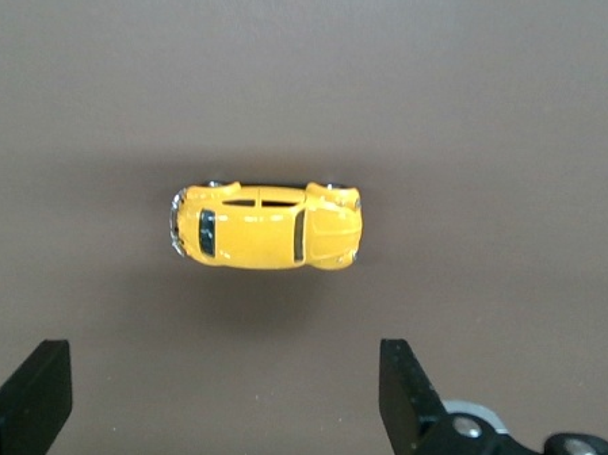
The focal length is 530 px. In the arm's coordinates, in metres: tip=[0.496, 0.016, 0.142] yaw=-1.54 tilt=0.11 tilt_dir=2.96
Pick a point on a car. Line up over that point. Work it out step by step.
Car: at (266, 225)
Going straight down, the gripper lands at: (245, 227)
Error right in the picture ≈ 0.010 m
Error up in the picture ≈ 0.001 m
Picture right, in the arm's axes = (cos(yaw), sin(yaw)) = (cos(-1.54), sin(-1.54)) = (0.031, -1.000)
Picture up, in the arm's axes = (-sin(yaw), cos(yaw)) = (1.000, 0.031)
Move = error right · picture right + error up · picture up = 0.010 · (0.031, -1.000) + 0.001 · (1.000, 0.031) = (0.001, -0.010) m
Goal = tip + move = (0.496, 0.016) + (0.001, -0.010) = (0.497, 0.006) m
Length of the move = √(0.001² + (-0.010)²) = 0.010 m
Lined up already (within 0.02 m)? 0.010 < 0.02, so yes
